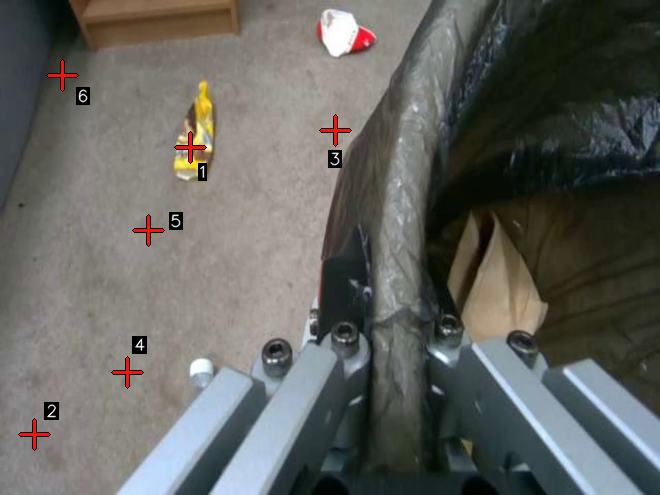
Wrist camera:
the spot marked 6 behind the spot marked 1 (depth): 6.0in
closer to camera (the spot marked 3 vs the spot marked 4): the spot marked 4
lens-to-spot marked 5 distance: 24.0in
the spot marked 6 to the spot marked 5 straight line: 19.7in
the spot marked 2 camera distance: 17.6in
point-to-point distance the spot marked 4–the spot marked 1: 13.5in
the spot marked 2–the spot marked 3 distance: 25.0in
